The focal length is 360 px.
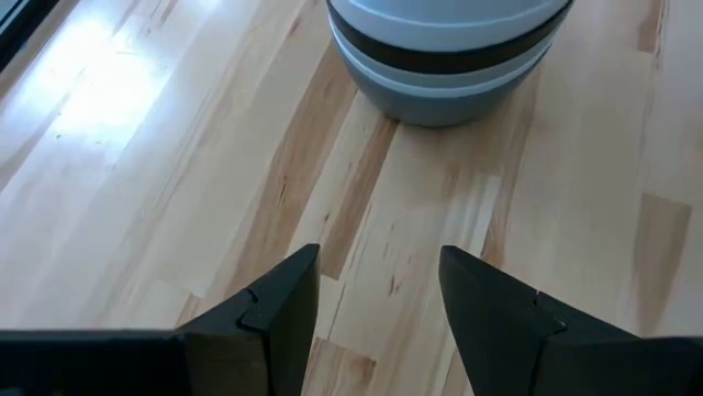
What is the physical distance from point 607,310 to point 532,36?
0.567 ft

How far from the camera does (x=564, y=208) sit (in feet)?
0.81

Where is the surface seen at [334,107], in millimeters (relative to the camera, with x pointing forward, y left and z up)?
(296, 16, 78)

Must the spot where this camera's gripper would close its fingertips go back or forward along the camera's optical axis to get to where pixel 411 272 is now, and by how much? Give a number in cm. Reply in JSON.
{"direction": "forward", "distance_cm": 13.4}

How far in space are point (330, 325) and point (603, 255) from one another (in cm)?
18.7

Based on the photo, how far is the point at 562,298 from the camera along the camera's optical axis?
227mm

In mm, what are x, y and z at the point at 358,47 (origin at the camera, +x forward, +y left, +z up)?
(215, -3, 93)

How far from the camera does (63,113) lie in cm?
32.4

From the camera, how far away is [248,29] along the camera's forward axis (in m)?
0.34

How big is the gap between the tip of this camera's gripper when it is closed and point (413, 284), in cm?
13.9

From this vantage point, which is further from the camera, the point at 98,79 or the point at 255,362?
the point at 98,79

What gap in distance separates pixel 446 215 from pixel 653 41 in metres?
0.23

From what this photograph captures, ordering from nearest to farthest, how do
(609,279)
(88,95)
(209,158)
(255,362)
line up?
(255,362)
(609,279)
(209,158)
(88,95)

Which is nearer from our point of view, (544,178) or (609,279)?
(609,279)

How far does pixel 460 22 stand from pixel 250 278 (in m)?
0.21

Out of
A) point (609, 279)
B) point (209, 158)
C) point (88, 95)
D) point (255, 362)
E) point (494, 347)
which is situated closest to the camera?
point (255, 362)

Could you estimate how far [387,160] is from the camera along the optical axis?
0.899 feet

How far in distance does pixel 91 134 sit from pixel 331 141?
217 mm

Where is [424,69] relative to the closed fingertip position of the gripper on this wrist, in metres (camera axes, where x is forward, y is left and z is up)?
(0.097, -0.031, 0.095)

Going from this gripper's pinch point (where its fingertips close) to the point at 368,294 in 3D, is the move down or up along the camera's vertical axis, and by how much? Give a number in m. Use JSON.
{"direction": "down", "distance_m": 0.044}

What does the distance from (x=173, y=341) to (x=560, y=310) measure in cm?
6.6

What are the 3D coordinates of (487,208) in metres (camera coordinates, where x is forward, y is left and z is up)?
(0.253, -0.095, -0.005)

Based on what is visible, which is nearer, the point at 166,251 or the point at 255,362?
the point at 255,362

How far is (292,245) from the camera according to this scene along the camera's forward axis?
25.9 centimetres

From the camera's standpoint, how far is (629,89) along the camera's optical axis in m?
0.27

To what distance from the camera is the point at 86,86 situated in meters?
0.33

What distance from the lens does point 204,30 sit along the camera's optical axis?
0.34m
